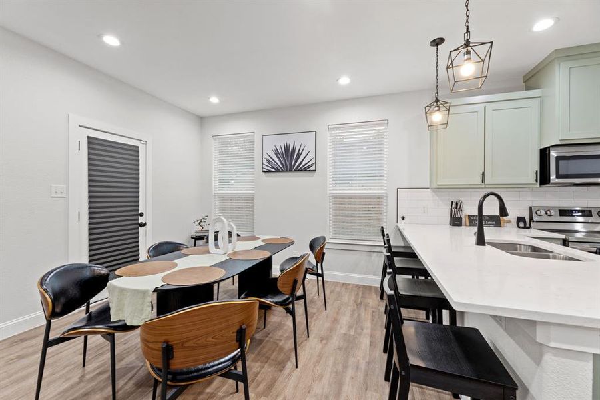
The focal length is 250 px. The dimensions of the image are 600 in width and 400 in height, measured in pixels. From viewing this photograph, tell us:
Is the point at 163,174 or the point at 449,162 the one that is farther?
the point at 163,174

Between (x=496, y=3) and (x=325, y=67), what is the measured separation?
1568 mm

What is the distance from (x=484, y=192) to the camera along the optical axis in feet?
10.7

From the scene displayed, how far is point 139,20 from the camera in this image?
216cm

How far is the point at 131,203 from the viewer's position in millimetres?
3434

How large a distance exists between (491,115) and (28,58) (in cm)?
493

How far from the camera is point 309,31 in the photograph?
2.29m

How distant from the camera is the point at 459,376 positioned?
92 cm

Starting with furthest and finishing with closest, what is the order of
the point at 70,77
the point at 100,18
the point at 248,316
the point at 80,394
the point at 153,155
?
the point at 153,155 → the point at 70,77 → the point at 100,18 → the point at 80,394 → the point at 248,316

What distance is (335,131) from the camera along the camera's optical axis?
3.93 meters

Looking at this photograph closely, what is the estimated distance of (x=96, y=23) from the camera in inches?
87.0

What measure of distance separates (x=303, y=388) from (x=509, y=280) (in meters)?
1.42

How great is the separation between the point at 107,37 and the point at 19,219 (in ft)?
6.28

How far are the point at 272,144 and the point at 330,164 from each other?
1.05 meters

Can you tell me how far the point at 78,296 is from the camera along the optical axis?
5.65 feet

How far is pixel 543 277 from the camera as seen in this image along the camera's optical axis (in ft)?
3.66

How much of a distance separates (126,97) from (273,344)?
3575mm

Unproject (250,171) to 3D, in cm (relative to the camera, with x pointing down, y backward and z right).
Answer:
(-52, -448, -88)

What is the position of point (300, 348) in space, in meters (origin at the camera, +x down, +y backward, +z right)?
(1.27, -2.16, 0.01)

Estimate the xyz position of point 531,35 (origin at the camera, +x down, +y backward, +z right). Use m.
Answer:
(-1.51, -2.30, 2.12)

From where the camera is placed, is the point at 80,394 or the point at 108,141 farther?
the point at 108,141

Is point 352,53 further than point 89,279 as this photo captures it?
Yes

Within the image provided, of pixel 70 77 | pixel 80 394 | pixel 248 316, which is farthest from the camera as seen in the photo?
pixel 70 77
